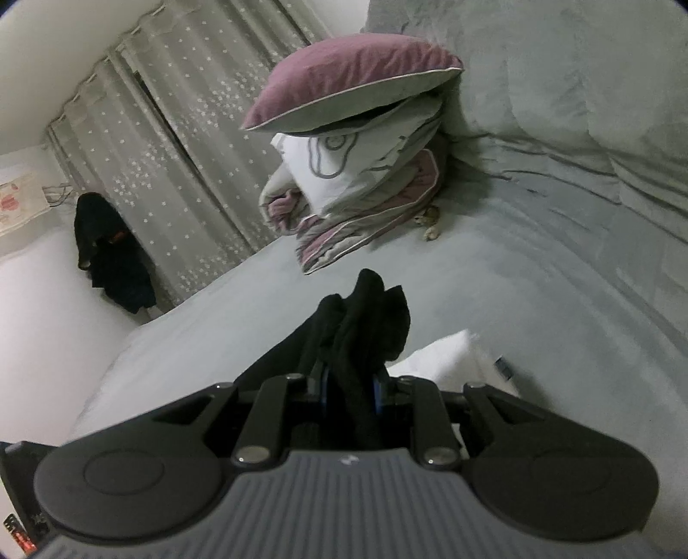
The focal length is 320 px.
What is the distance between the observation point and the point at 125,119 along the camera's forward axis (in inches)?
72.96

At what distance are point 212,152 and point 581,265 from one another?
2404 millimetres

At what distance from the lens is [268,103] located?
48.6 cm

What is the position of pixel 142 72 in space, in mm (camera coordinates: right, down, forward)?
(-1621, -1663, 1699)

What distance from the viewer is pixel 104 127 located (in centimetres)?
183.9

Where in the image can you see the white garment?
(447, 357)

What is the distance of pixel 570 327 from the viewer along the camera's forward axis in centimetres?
26.2

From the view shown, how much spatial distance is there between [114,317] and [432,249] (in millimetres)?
2701

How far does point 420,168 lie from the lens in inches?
27.65

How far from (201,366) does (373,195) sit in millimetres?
609

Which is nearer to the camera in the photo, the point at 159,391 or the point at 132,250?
the point at 159,391

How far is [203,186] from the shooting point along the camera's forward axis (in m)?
2.221

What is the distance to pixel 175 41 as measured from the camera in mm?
1631

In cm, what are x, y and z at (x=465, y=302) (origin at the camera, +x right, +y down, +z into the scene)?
(15.4, 2.5, 39.9)

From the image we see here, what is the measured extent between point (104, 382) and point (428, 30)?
1.894 meters

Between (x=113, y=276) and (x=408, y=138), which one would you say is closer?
(x=408, y=138)

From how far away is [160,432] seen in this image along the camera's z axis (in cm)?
5.7

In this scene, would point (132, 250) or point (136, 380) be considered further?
point (132, 250)
